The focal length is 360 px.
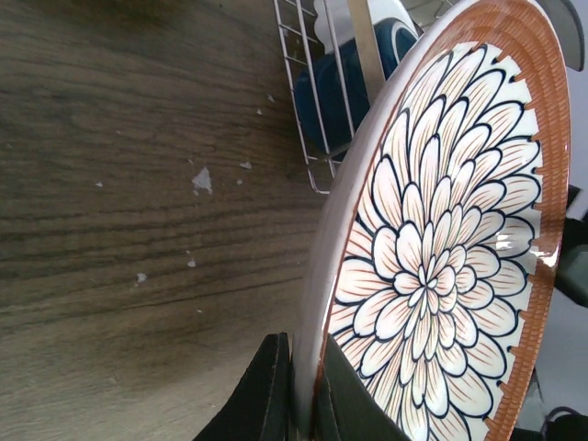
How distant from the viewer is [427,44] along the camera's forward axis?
8.3cm

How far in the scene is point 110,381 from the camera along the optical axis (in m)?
0.18

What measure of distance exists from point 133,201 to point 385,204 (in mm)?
156

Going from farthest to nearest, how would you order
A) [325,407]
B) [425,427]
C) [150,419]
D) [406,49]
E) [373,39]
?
[406,49], [373,39], [150,419], [425,427], [325,407]

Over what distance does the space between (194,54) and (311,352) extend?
0.26 meters

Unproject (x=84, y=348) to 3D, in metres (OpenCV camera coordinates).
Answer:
(-0.107, 0.063, 0.179)

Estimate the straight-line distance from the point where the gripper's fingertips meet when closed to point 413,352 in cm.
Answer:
8.4

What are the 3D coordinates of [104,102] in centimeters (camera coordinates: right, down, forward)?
(-11.5, -7.2, 21.1)

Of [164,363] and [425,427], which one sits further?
[164,363]

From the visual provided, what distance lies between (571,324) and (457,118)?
0.71m

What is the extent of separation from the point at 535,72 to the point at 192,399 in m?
0.24

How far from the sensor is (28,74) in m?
0.19

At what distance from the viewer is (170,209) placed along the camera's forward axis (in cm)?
22.8

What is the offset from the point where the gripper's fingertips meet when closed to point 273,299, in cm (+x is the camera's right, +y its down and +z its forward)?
(-1.9, 2.3, 17.8)

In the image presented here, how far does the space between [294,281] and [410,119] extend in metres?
0.20

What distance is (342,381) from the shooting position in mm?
65

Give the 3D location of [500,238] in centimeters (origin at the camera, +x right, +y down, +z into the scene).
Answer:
(10.9, 0.8, 19.2)

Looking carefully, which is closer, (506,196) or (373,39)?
(506,196)

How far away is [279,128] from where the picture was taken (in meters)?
0.32

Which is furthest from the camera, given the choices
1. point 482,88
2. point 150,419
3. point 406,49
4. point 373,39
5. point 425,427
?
point 406,49

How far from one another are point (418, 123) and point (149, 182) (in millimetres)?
166

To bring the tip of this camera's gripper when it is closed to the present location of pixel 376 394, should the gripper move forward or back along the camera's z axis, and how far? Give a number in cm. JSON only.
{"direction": "forward", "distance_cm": 4.6}

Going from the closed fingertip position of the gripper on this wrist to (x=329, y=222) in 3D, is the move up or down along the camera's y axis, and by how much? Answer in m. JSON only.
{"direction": "up", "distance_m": 0.035}

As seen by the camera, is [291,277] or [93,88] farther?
[291,277]

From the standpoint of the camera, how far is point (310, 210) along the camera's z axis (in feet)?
1.06

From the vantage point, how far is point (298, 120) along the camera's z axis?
29.8cm

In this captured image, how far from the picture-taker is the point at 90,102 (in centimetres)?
20.6
